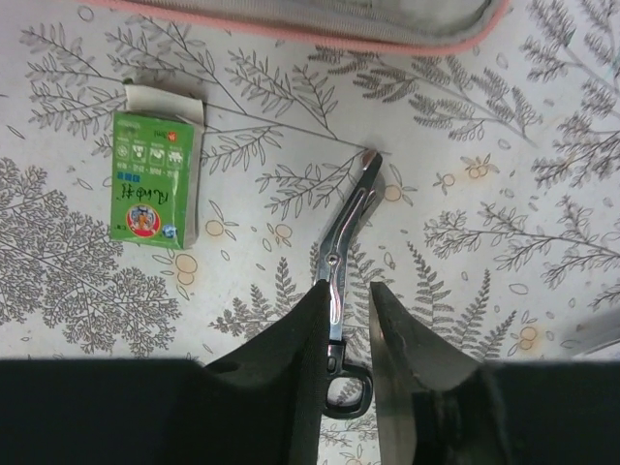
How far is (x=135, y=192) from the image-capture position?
189 mm

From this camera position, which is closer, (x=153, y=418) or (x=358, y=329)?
(x=153, y=418)

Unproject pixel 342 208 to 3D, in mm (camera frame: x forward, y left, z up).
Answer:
(203, -16, 11)

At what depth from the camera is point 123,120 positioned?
0.604 ft

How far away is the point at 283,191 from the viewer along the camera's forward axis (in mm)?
204

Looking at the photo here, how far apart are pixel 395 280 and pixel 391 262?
1.0 centimetres

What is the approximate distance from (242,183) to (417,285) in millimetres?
100

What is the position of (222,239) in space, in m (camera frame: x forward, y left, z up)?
(0.212, 0.043, -0.004)

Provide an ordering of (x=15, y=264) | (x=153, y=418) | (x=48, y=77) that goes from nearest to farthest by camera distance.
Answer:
(x=153, y=418), (x=48, y=77), (x=15, y=264)

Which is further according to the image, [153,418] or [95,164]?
[95,164]

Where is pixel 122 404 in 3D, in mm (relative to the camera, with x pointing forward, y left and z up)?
(33, 14, -13)

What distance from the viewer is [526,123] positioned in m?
0.187

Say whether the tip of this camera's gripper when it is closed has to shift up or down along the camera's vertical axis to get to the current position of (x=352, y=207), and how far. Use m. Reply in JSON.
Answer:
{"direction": "up", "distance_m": 0.032}

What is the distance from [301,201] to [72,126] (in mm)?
111

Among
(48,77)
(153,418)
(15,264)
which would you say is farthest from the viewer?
(15,264)

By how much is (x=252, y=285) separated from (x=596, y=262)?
17.6 cm

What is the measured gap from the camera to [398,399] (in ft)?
0.211

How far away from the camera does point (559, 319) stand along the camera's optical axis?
208mm

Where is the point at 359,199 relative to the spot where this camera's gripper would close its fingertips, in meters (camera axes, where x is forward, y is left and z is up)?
(0.048, -0.010, 0.036)

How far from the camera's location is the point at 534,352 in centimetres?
21.3

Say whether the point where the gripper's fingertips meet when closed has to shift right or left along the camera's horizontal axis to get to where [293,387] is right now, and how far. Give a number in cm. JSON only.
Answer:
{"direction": "left", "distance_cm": 1.7}

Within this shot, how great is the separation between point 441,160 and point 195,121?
11.4cm

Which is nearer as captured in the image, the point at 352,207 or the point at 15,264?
the point at 352,207

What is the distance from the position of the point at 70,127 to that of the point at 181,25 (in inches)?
2.78

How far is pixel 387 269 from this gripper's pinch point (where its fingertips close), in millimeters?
66

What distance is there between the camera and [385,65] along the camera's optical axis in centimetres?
18.6

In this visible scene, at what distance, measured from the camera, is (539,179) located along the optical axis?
192mm
